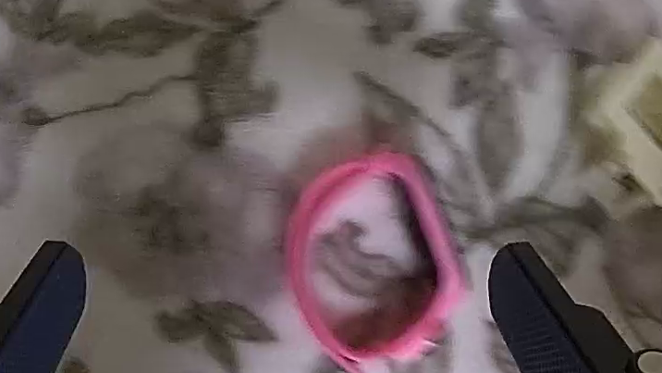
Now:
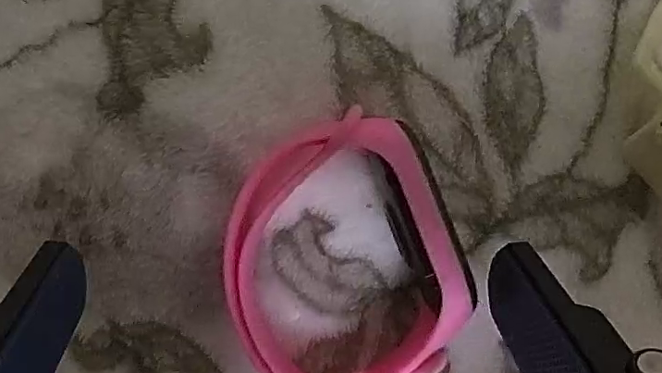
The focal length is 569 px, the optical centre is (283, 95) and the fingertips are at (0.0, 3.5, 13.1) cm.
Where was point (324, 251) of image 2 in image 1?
[357, 249]
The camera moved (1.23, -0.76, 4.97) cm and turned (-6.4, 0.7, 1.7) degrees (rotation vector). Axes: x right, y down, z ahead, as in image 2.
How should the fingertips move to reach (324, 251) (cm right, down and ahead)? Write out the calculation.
In image 1: (357, 249)
Lens distortion: small
Corrected for the turn = (357, 249) rotated by (6.4, -0.7, -1.7) degrees = (352, 180)
Disparity in y = 180 − 251 = -71 px
Pixels from centre = 180 − 95 = 85 px
Depth = (focal length × move down − pixels from centre × move ahead) ÷ disparity = (569 × (-0.76) − 85 × 4.97) ÷ (-71) = (-432.44 − 422.45) ÷ (-71) = -854.89 ÷ (-71) = 12.0 cm
Right of the camera = (x − centre x) × depth ÷ focal length = (324 − 283) × 12.0 ÷ 569 = 0.9 cm
Down from the camera = (y − centre y) × depth ÷ focal length = (251 − 95) × 12.0 ÷ 569 = 3.3 cm
From the fingertips = (right, down, depth) − fingertips = (0.9, 3.3, 12.0) − (0.0, 3.5, 13.1) = (0.9, -0.2, -1.1) cm
Between the fingers? yes
